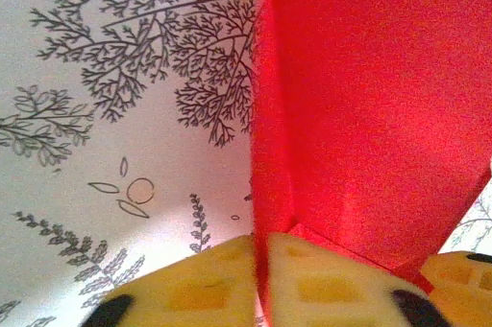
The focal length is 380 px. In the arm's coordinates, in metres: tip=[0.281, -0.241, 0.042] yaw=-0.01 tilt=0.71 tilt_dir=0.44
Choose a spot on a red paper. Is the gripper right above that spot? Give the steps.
Red paper: pixel (388, 77)
Where the gripper would land: (210, 218)
Gap right in the image ≈ 0.046 m
Gap up in the image ≈ 0.041 m
Image right, in the arm's axes = (cos(yaw), sin(yaw)) = (cos(-0.01), sin(-0.01)) = (1.000, -0.010)
Image up, in the arm's axes = (-sin(yaw), cos(yaw)) = (0.010, 1.000)
Move = gap right * image right + gap up * image up = 0.046 * (1.000, -0.010) + 0.041 * (0.010, 1.000) = (0.046, 0.041) m
New position = tip + move = (0.281, -0.241) + (0.046, 0.041) = (0.327, -0.200) m
Length of the move = sqrt(0.046^2 + 0.041^2) = 0.062 m
Lined up (within 0.02 m)? 0.062 >= 0.02, so no
